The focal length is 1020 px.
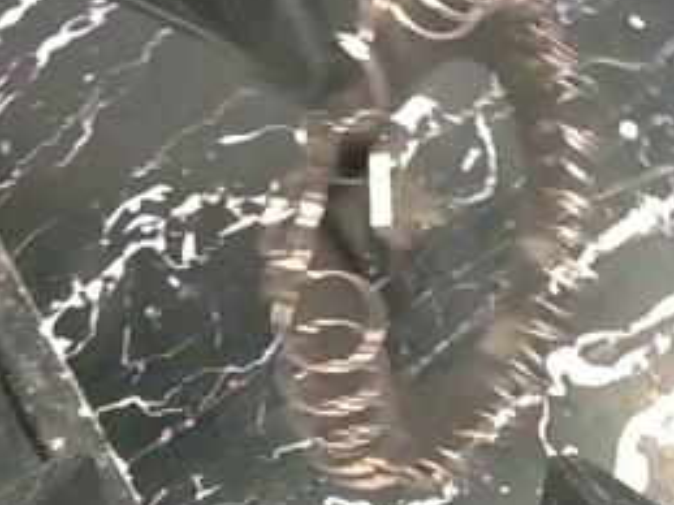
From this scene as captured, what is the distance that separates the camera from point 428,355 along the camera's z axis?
1.360 feet

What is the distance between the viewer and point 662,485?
372 millimetres

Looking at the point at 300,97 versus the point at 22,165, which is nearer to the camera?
the point at 300,97

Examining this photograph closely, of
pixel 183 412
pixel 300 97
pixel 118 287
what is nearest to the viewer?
pixel 300 97

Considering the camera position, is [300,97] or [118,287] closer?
[300,97]

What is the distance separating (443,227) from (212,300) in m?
0.107

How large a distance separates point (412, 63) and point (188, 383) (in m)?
0.252

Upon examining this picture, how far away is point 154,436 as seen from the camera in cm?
43.8

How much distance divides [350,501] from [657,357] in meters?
0.132

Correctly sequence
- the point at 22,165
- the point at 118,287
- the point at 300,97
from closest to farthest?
the point at 300,97, the point at 118,287, the point at 22,165

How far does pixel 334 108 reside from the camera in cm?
20.9

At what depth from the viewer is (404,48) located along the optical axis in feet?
0.721

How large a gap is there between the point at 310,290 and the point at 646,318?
0.699ft

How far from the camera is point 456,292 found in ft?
1.377

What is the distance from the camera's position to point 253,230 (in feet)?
1.500

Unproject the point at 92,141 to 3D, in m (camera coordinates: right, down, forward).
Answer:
(-0.118, -0.053, 0.497)

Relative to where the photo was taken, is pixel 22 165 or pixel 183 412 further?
pixel 22 165

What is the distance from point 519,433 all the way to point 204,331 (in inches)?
5.68

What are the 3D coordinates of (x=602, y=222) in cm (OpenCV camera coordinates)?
(10.6, -1.2, 41.2)

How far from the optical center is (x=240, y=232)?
18.05 inches

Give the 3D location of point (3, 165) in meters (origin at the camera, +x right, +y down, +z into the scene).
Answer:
(-0.165, -0.043, 0.509)

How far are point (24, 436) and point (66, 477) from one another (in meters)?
0.353

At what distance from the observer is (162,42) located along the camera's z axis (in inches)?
19.85
